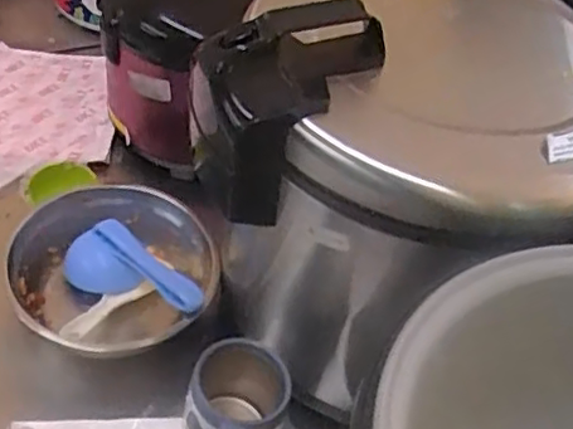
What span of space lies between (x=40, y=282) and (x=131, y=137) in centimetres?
26.7

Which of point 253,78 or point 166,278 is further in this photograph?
point 166,278

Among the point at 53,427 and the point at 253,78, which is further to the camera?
the point at 53,427

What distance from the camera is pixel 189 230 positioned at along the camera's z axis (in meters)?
0.90

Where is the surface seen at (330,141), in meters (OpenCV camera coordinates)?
(0.032, -0.056, 0.574)

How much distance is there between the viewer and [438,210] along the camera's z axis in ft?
1.87

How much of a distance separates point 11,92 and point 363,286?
2.379 feet

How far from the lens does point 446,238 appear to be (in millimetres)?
592

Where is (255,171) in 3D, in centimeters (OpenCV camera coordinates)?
(-2.6, -3.5, 60.8)

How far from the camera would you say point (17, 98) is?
3.680 feet

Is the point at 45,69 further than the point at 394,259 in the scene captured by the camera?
Yes

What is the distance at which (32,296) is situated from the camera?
0.83 metres

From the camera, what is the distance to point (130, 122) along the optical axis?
1009mm

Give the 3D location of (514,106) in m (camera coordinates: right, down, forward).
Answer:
(0.253, -0.125, 0.883)

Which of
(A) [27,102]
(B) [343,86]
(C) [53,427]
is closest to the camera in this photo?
(B) [343,86]

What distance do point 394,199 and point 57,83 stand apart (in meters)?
0.77

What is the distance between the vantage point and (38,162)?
40.34 inches

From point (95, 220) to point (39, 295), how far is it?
117mm

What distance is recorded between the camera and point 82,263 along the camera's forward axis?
2.852 feet

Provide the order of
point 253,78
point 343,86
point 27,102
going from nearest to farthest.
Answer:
point 253,78 < point 343,86 < point 27,102

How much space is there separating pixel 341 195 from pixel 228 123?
0.10 metres

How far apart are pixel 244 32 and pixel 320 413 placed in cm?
41.5

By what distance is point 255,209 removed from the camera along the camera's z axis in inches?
25.03
